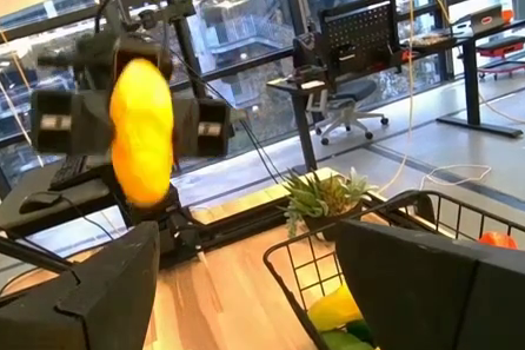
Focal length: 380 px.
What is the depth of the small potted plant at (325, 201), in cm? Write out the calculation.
Real span ≈ 11.0 cm
Edges: (290, 203), (362, 199)
Apparent span = √((362 - 290)² + (203 - 199)²) = 72 px
Depth = focal length × real span / apparent span = 380 × 11.0 / 72 = 58.1 cm
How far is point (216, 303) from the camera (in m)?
0.556
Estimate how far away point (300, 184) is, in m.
0.603
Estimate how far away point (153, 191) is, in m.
0.330
